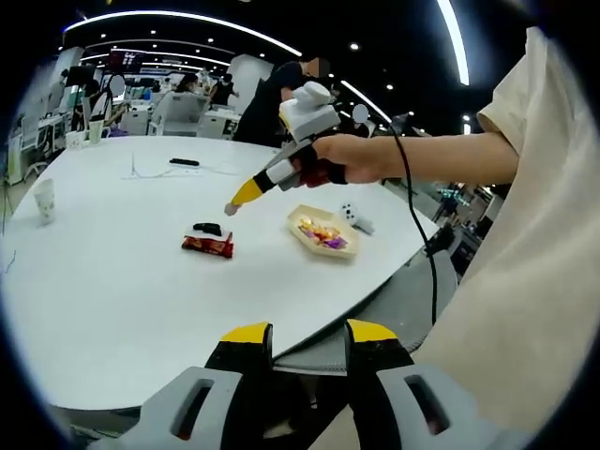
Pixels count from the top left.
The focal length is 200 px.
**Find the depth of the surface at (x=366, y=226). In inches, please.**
26.3 in

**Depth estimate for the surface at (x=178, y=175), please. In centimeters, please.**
52.1 cm

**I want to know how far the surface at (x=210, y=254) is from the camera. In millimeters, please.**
332 mm

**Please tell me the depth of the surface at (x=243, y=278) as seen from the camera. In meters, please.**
0.320 m

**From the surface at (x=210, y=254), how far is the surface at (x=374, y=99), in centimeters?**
556.3 cm

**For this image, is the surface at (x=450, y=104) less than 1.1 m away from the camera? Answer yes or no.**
no

